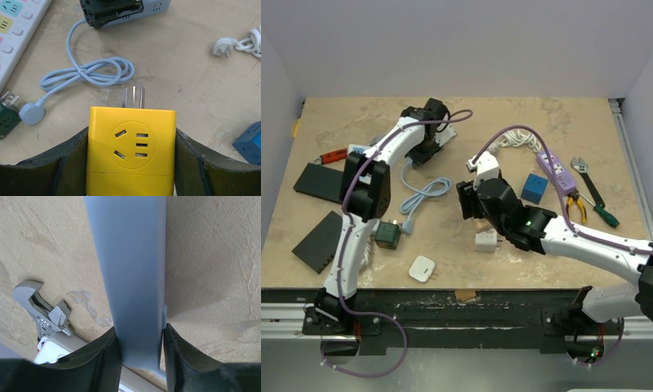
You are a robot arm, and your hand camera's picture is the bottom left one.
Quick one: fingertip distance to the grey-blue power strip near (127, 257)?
Around 8.6 centimetres
